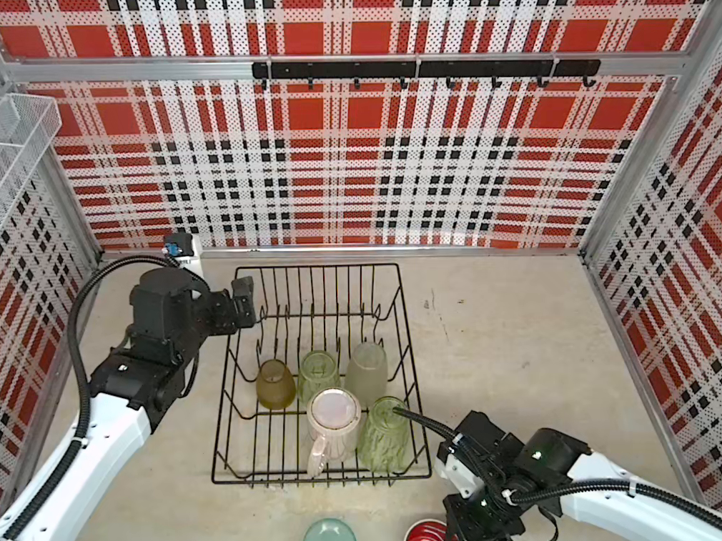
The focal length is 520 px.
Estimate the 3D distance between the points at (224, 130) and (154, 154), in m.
0.162
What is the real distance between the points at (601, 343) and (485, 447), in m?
0.581
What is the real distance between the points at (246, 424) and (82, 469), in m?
0.504
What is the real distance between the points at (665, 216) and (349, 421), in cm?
73.9
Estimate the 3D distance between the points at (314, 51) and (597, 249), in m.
0.796
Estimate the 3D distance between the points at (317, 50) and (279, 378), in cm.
57.4
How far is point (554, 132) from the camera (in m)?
1.045
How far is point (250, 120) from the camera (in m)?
1.022
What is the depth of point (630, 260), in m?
1.123
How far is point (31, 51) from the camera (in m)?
0.906
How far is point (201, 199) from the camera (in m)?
1.184
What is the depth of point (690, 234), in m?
0.943
